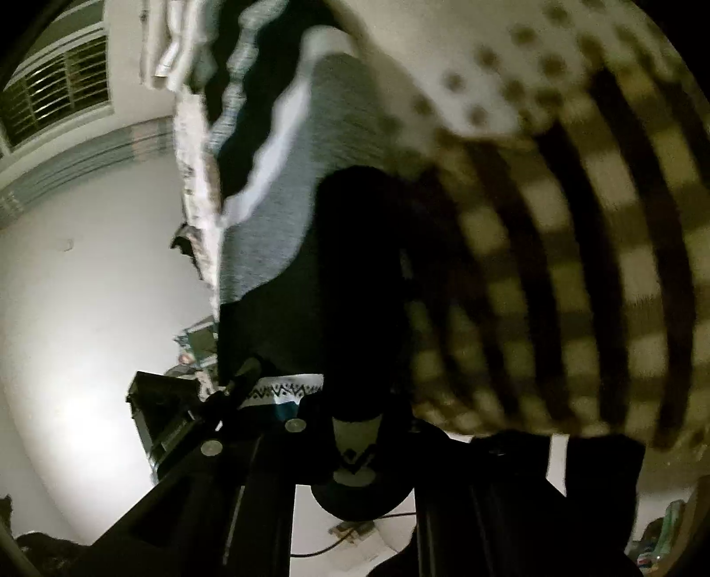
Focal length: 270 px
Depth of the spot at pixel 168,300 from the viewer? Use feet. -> about 5.8 ft
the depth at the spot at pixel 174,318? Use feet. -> about 5.8 ft
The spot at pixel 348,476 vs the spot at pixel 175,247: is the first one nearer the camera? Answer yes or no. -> yes
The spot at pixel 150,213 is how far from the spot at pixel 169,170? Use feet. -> about 1.3 ft
